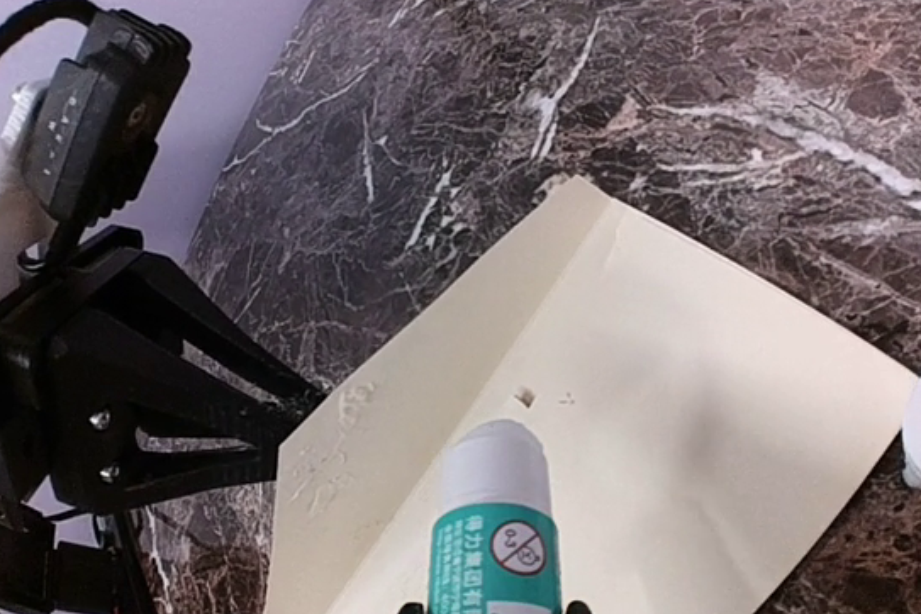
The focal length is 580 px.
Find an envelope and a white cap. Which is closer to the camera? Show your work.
Envelope: pixel (708, 416), depth ≈ 13.6 cm
White cap: pixel (497, 465), depth ≈ 10.2 cm
Compare the depths: 10.2 < 13.6
Closer: white cap
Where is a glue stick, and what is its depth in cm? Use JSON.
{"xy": [494, 589], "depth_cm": 8.3}
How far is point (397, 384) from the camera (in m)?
0.17
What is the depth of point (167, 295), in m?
0.16
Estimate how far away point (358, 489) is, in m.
0.18
